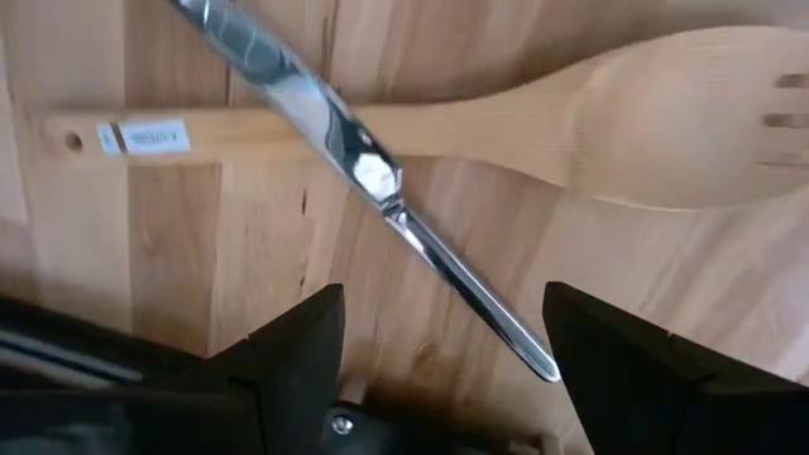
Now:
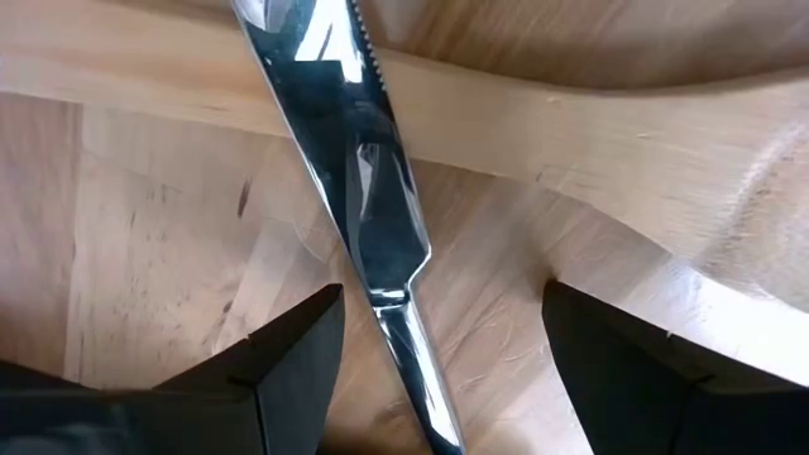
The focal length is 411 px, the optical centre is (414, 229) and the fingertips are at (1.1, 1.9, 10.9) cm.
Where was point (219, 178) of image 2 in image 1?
[290, 194]
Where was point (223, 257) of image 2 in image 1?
[296, 245]
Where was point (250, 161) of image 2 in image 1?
[305, 178]
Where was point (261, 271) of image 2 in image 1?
[319, 251]
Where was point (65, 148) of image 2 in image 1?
[213, 193]
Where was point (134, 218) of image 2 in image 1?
[247, 229]
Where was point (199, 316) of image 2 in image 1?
[285, 290]
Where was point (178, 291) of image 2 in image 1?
[273, 274]
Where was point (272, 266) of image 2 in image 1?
[325, 246]
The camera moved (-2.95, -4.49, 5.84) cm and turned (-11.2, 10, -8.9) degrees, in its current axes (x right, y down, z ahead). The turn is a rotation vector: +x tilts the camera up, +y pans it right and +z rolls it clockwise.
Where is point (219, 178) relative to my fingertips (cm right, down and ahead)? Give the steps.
In image 1: (290, 194)
Lens distortion: small
Without the rotation = (290, 194) rotated by (11.2, -10, 8.9) degrees = (214, 78)
Disparity in y = 78 - 178 = -100 px
Pixels from centre = 78 - 229 = -151 px
Depth = (focal length * move down - pixels from centre * move ahead) / disparity = (411 * (-4.49) - (-151) * 5.84) / (-100) = (-1845.39 - (-881.84)) / (-100) = -963.55 / (-100) = 9.6 cm
Right of the camera = (x - centre x) * depth / focal length = (219 - 414) * 9.6 / 411 = -4.6 cm
Down from the camera = (y - centre y) * depth / focal length = (178 - 229) * 9.6 / 411 = -1.2 cm
Offset = (right, down, depth) - fingertips = (-4.6, -1.2, 9.6) - (1.1, 1.9, 10.9) = (-5.7, -3.1, -1.3) cm
Would closing now pinch that exact spot? no
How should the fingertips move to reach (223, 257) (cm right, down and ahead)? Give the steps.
In image 1: (296, 245)
Lens distortion: small
Without the rotation = (296, 245) rotated by (11.2, -10, 8.9) degrees = (216, 136)
Disparity in y = 136 - 257 = -121 px
Pixels from centre = 136 - 229 = -93 px
Depth = (focal length * move down - pixels from centre * move ahead) / disparity = (411 * (-4.49) - (-93) * 5.84) / (-121) = (-1845.39 - (-543.12)) / (-121) = -1302.27 / (-121) = 10.8 cm
Right of the camera = (x - centre x) * depth / focal length = (223 - 414) * 10.8 / 411 = -5.0 cm
Down from the camera = (y - centre y) * depth / focal length = (257 - 229) * 10.8 / 411 = 0.7 cm
Offset = (right, down, depth) - fingertips = (-5.0, 0.7, 10.8) - (1.1, 1.9, 10.9) = (-6.1, -1.2, -0.1) cm
Would closing now pinch that exact spot? no
